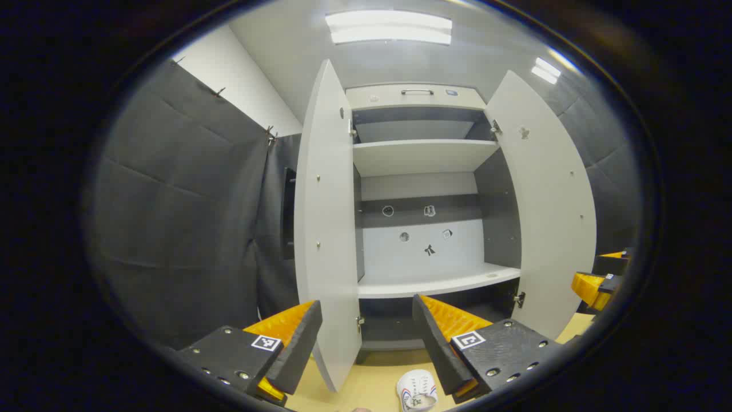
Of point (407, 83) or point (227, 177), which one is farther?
point (227, 177)

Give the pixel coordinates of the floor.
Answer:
(377, 377)

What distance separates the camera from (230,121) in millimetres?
1090

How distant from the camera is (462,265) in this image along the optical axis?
2.278ft

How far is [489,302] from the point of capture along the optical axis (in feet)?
1.75

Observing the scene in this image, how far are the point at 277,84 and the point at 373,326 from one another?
3.73 m

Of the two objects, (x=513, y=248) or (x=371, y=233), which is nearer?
(x=513, y=248)

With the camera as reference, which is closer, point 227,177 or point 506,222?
point 506,222

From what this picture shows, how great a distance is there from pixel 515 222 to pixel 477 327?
1.863ft

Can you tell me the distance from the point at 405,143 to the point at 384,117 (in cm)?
26.0

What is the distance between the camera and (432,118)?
72.0 cm

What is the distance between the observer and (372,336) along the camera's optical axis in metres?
0.44

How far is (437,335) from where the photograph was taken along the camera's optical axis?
0.08 m

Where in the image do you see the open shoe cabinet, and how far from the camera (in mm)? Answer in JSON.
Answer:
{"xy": [420, 189], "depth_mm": 819}

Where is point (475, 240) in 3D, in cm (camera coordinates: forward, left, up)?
(71.6, -49.9, -16.0)

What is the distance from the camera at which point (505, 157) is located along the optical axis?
49.3 cm

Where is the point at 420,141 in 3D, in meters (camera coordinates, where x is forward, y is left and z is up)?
(0.577, -0.190, 0.266)

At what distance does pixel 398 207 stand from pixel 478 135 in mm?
548

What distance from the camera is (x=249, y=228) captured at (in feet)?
4.14
